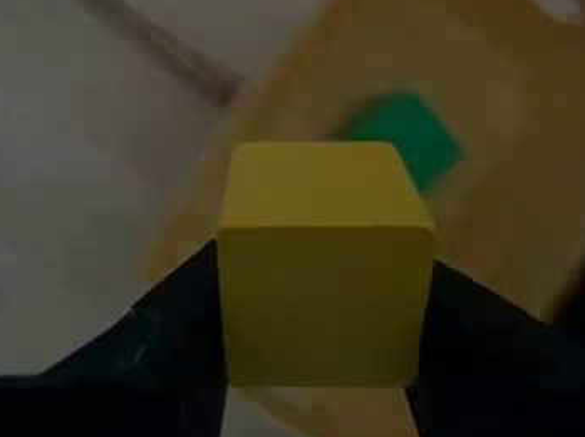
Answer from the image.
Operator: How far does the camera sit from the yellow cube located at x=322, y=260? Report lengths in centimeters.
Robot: 8.1 cm.
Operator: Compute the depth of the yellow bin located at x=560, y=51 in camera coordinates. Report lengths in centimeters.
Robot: About 18.0 cm from the camera.
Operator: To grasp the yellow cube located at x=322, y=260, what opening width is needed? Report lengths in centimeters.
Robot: About 3.2 cm.
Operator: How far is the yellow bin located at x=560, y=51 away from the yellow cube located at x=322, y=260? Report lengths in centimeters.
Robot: approx 14.4 cm
